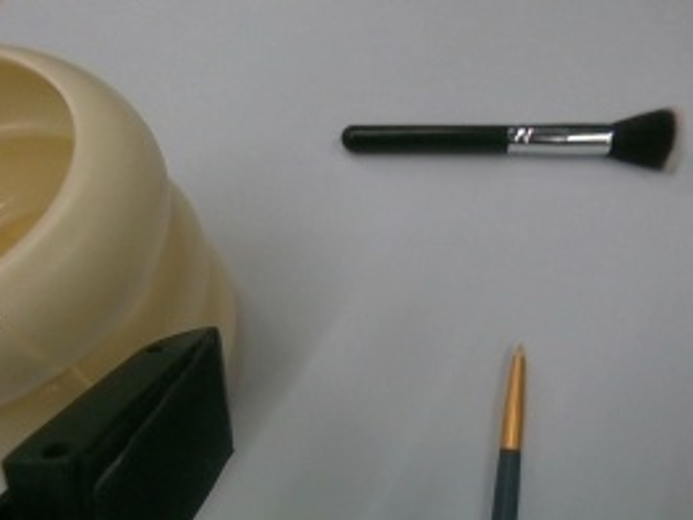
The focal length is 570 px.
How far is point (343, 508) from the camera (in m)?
0.188
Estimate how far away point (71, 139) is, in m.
0.156
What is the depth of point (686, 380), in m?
0.210
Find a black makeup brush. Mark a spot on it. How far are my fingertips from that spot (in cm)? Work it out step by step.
Where the fingertips would meet: pixel (469, 351), depth ≈ 11.4 cm
Black makeup brush: pixel (634, 139), depth ≈ 24.6 cm
Forward = object depth - fingertip depth = 24.6 - 11.4 = 13.2 cm
Right of the fingertips ≈ 8.3 cm
Down from the fingertips ≈ -8.3 cm
Total distance = √(forward² + right² + down²) = √(13.2² + 8.3² + (-8.3)²) = 17.7 cm
